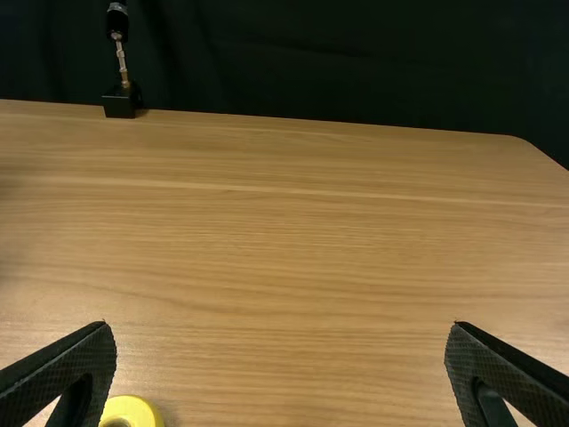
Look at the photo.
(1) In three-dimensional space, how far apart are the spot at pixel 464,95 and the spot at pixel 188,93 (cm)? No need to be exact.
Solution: About 54 cm apart.
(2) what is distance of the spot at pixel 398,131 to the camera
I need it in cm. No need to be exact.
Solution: About 60 cm.
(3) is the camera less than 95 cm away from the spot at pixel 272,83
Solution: Yes.
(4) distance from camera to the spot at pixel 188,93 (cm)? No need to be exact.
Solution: Depth: 69 cm.
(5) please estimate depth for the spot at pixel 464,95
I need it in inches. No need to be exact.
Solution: It's about 26 in away.
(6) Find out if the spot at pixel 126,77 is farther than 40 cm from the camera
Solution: Yes.
